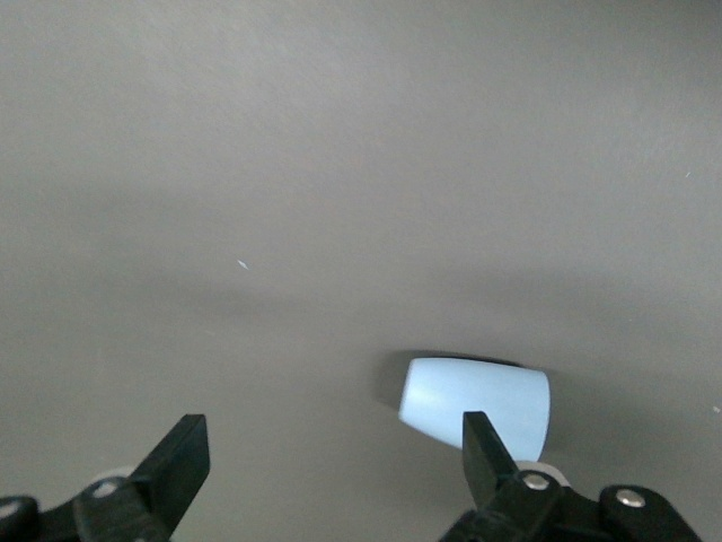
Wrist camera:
What's the depth of the spot at (x=380, y=116) in this frame? [inches]
~13.5 inches
What's the camera depth reading for the spot at (x=389, y=309)? [inches]
~15.0 inches
In three-dimensional space, how far apart are the spot at (x=680, y=63) and the spot at (x=76, y=239)? [inches]
~20.3 inches
What is the depth value of the spot at (x=395, y=232)? [inches]
~14.3 inches
How far are the spot at (x=380, y=116) and the spot at (x=36, y=71) from each other? [inches]
~11.7 inches
Where along the depth axis is the spot at (x=76, y=239), counting from the camera? [inches]
~15.9 inches
how far away is the spot at (x=680, y=63) from the camera in this shot
[inches]
~12.1 inches
